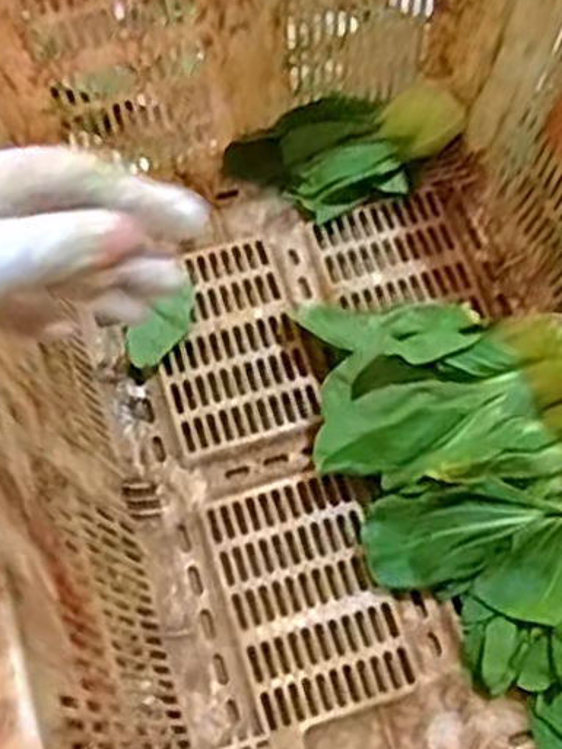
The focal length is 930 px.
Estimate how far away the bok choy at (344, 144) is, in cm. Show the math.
Edge pixels: (226, 176), (454, 96)
True size ≈ 22.0 cm
Size in the image = √((454 - 226)² + (176 - 96)²) = 242 px
Depth = focal length · true size / size in the image = 930 · 22.0 / 242 = 84.5 cm
